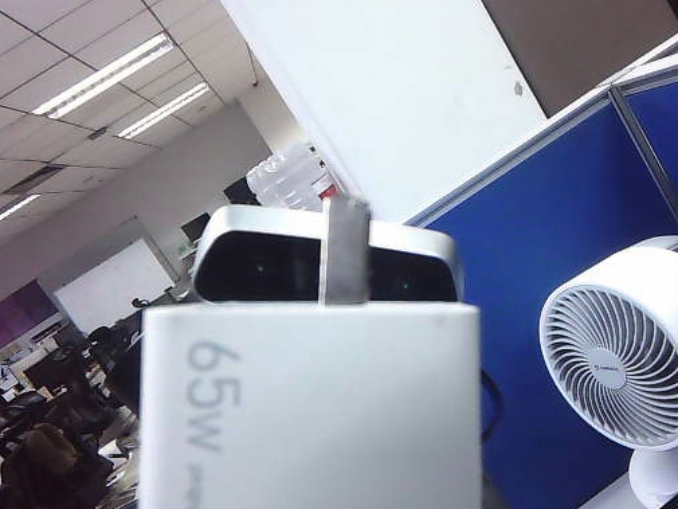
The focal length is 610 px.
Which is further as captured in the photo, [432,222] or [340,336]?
[432,222]

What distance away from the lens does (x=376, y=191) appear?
2685 mm

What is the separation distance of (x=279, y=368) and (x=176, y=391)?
13 millimetres

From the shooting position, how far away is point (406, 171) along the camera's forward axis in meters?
2.67

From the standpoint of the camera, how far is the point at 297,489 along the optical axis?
3.08 inches

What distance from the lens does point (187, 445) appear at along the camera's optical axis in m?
0.08

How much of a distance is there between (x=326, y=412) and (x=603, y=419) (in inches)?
17.60

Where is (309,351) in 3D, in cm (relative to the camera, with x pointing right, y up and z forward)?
(-0.4, -1.2, 8.0)

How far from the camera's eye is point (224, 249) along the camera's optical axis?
0.15 meters

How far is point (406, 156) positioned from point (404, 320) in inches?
103.33

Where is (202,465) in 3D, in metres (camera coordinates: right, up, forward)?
(-0.017, -0.026, 0.077)

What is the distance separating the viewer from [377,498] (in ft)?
0.26

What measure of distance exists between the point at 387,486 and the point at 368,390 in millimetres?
13

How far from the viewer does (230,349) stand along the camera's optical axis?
0.08 meters

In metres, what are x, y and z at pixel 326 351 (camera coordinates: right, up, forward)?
(-0.002, -0.013, 0.080)

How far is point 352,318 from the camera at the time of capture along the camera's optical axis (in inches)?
3.18

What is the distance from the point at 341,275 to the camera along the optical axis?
87mm
